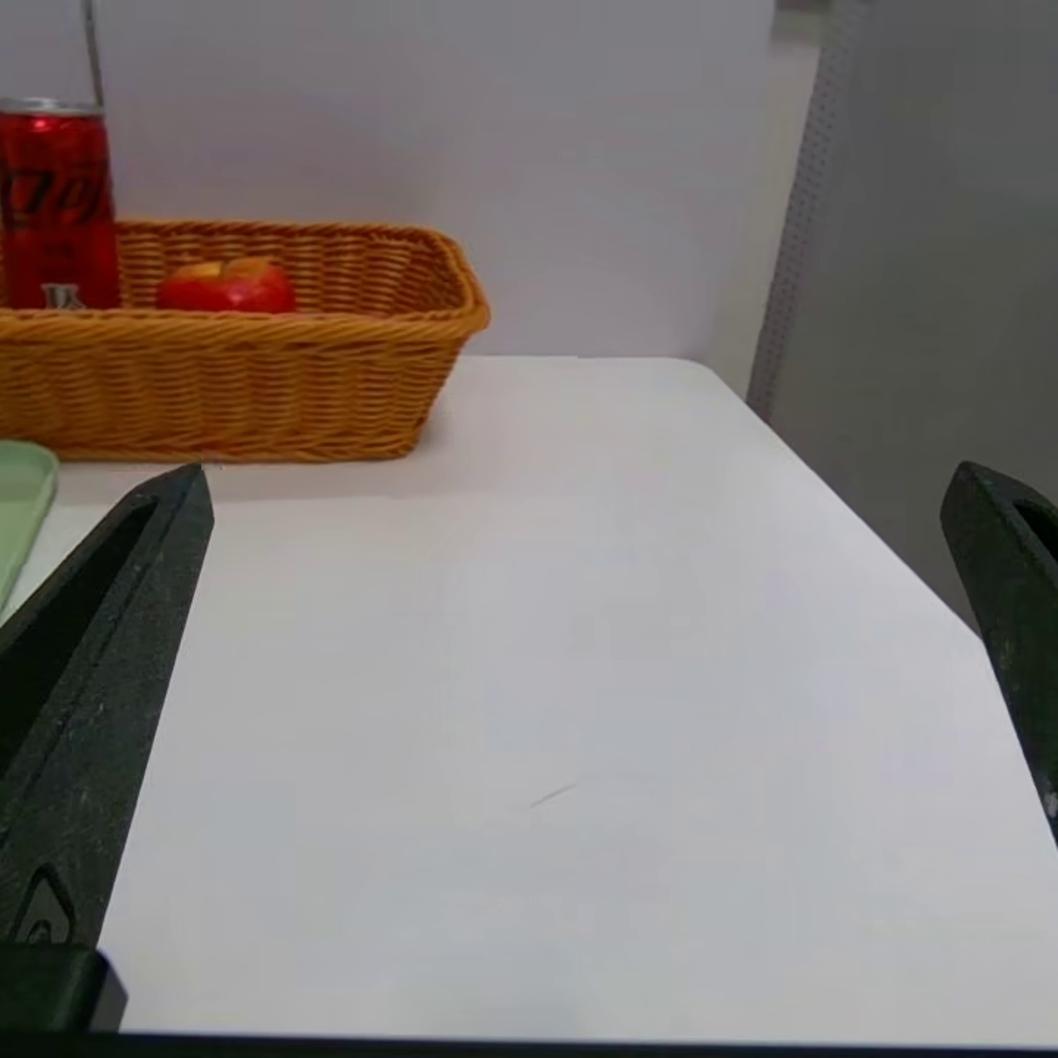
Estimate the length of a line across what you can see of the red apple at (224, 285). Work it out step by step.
True size ~ 6.9 cm
Opposite edges: (160, 285), (291, 285)
Apparent size = 291 - 160 = 131 px
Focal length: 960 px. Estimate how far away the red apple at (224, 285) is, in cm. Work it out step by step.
Distance = focal length * true size / apparent size = 960 * 6.9 / 131 = 50.6 cm
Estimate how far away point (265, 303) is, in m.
0.501
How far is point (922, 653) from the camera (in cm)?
39.6
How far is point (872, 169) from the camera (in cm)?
91.0
